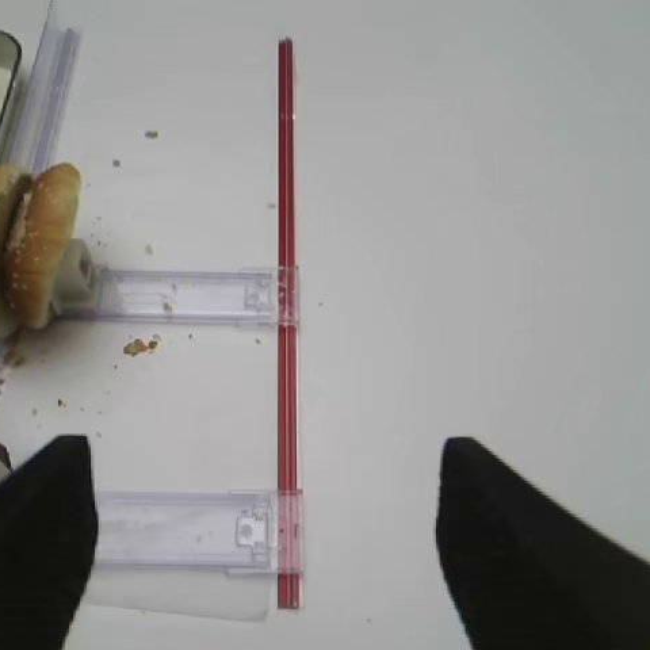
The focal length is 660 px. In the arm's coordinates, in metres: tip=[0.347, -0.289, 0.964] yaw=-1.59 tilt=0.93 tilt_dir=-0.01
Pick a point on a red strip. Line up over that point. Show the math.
Red strip: pixel (289, 581)
Spot straight below the gripper: (268, 625)
Gap right in the picture: about 0.010 m
Gap up in the picture: about 0.018 m
Picture right, in the arm's axes = (cos(yaw), sin(yaw)) = (cos(-1.59), sin(-1.59)) = (-0.019, -1.000)
Picture up, in the arm's axes = (-sin(yaw), cos(yaw)) = (1.000, -0.019)
Move = gap right * picture right + gap up * picture up = 0.010 * (-0.019, -1.000) + 0.018 * (1.000, -0.019) = (0.018, -0.010) m
Goal = tip + move = (0.347, -0.289) + (0.018, -0.010) = (0.365, -0.299) m
Distance to move = sqrt(0.018^2 + (-0.010)^2) = 0.021 m
Lined up to begin with (within 0.02 m)? 0.021 >= 0.02, so no
